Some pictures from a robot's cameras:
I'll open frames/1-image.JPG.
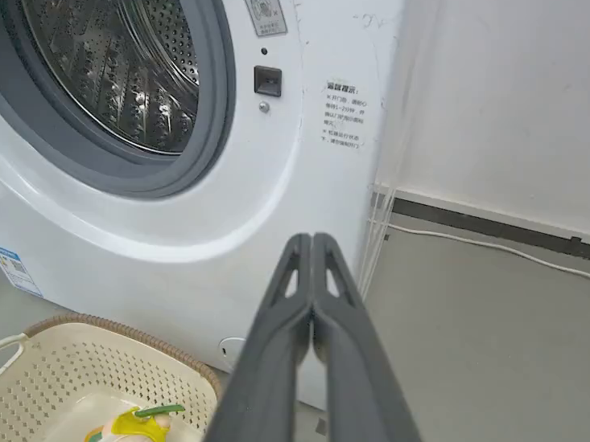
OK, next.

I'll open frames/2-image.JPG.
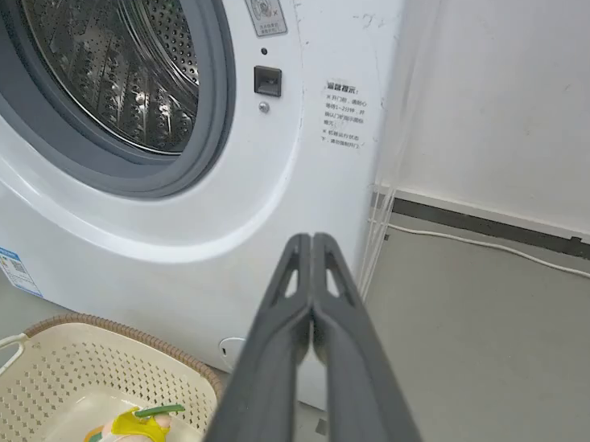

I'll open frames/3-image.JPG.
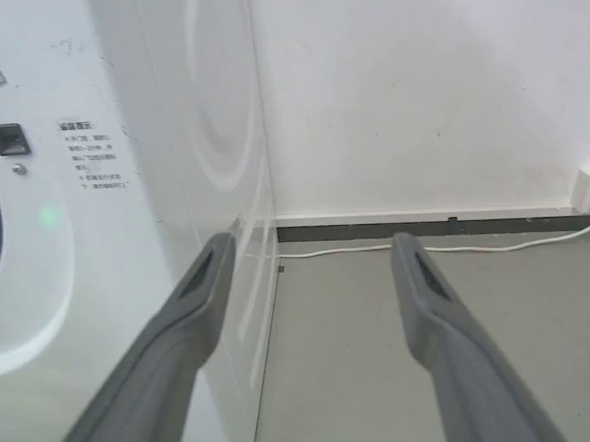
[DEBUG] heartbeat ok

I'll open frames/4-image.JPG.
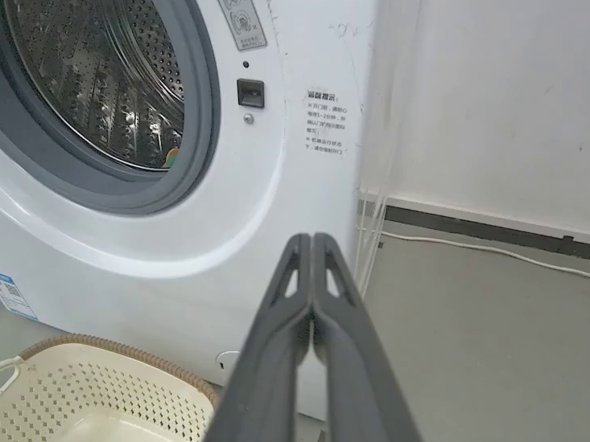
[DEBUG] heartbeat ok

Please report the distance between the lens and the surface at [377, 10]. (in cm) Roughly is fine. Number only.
24
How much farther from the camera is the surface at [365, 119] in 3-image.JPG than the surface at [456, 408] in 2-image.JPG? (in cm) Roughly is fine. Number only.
17
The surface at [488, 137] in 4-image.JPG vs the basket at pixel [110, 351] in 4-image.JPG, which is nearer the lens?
basket at pixel [110, 351] in 4-image.JPG
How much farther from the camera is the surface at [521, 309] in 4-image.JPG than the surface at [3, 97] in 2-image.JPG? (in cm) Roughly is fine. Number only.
30
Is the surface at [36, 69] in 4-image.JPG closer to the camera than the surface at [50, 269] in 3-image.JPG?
No
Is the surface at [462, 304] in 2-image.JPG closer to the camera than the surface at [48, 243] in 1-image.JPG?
No
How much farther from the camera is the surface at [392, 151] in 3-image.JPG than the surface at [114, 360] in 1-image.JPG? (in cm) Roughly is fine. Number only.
25
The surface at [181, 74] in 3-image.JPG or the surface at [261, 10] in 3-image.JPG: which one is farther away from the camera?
surface at [261, 10] in 3-image.JPG
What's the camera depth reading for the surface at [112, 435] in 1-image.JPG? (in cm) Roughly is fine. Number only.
43
